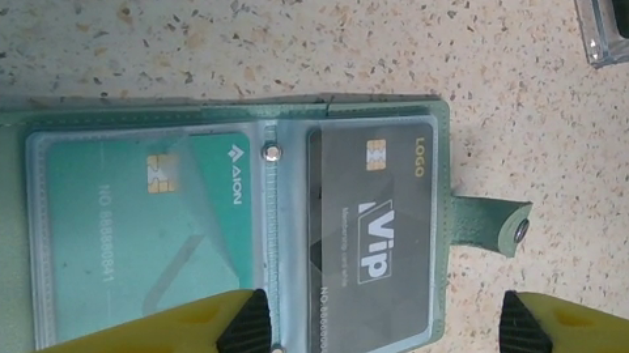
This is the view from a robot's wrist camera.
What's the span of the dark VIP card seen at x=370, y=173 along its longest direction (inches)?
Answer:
3.4
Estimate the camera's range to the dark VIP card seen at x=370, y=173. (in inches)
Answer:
7.3
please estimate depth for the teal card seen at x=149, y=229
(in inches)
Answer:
5.7
